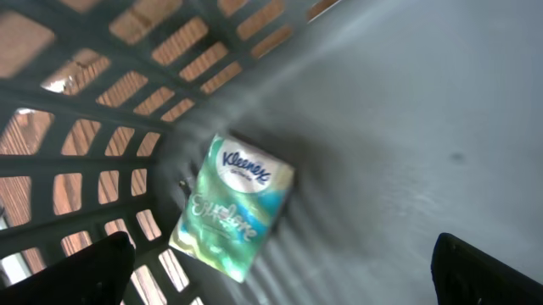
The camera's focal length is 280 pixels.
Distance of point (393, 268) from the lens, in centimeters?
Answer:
approx. 17.3 centimeters
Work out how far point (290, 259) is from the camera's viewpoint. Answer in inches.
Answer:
approx. 7.2 inches
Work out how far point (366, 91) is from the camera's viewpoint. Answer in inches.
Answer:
approx. 6.9 inches
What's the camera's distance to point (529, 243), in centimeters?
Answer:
approx. 15.9 centimeters
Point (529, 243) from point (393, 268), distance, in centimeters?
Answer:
approx. 7.7 centimeters
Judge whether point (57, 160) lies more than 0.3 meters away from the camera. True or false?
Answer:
false
